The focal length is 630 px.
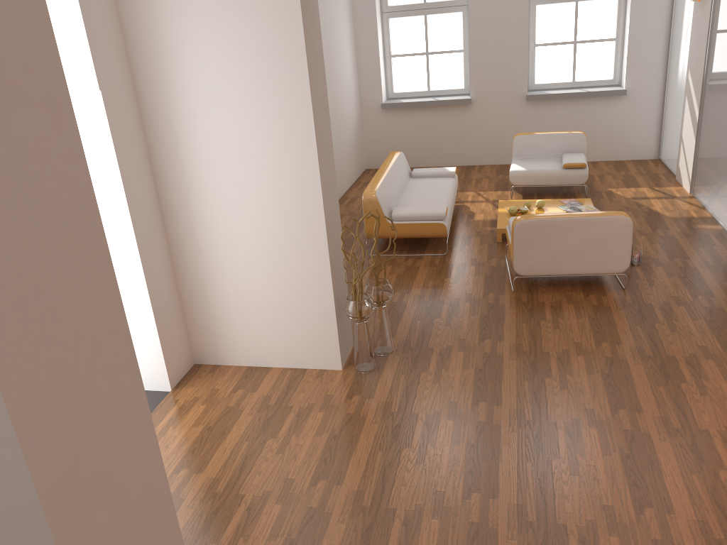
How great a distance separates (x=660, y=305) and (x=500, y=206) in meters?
2.50

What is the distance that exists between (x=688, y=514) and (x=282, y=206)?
274 centimetres

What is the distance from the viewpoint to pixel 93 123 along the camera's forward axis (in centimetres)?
364

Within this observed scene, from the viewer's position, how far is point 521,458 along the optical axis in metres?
3.36

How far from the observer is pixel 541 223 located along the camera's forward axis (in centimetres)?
497

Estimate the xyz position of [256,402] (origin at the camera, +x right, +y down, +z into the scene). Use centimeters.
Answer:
(-69, 84, 408)

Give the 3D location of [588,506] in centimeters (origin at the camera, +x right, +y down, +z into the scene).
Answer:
(108, 112, 301)

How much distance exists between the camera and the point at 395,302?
5.30 meters

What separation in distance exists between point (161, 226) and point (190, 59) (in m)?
1.10

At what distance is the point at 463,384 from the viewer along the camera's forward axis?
13.3ft

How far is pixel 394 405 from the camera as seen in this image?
12.9 feet

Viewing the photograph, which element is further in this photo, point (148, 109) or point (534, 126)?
point (534, 126)

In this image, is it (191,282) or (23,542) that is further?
(191,282)

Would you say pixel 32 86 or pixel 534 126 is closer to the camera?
pixel 32 86

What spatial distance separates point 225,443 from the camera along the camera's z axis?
370cm

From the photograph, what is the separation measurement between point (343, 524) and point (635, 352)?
238cm

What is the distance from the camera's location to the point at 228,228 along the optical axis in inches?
162

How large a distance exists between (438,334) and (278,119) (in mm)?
1988

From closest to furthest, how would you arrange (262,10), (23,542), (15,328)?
(15,328) < (23,542) < (262,10)

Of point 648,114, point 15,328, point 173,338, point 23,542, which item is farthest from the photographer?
point 648,114

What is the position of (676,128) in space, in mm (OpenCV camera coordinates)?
(3993, -1845, 8039)

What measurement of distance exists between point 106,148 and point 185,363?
5.28 feet

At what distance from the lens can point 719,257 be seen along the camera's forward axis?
18.3 feet
